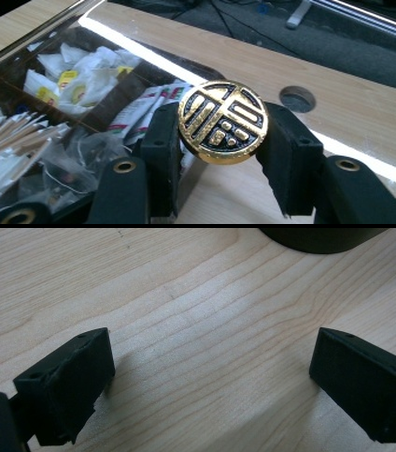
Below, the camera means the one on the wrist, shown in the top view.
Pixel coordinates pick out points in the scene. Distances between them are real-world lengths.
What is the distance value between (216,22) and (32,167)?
1562 mm

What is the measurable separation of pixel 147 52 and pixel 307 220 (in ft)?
0.884

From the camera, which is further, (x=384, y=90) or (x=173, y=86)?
(x=384, y=90)

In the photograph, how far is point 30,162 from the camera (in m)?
0.233

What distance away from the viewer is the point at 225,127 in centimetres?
9.2

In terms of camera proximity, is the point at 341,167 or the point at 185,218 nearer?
the point at 341,167

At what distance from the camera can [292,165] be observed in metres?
0.072

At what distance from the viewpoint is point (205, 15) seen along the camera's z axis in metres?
1.672

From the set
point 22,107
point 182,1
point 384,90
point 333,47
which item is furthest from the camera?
point 182,1

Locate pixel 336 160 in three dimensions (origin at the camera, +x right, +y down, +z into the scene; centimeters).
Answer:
(3.7, 1.3, 6.9)

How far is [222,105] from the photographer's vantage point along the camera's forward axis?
0.097 metres

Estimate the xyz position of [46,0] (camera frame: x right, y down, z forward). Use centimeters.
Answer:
(-31.1, -22.9, 51.5)

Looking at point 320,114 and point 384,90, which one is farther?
point 384,90

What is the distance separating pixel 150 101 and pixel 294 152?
0.754 feet

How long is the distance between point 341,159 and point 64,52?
1.182ft

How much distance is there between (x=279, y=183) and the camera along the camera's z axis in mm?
80

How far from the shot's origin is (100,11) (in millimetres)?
491

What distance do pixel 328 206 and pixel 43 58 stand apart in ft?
1.173

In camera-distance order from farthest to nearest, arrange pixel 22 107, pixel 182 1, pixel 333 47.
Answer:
pixel 182 1
pixel 333 47
pixel 22 107

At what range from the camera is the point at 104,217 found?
0.052 meters

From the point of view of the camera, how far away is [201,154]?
8.8 cm

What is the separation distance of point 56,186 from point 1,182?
48 mm

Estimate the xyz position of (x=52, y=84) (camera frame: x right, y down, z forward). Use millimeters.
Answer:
(-173, -33, 302)
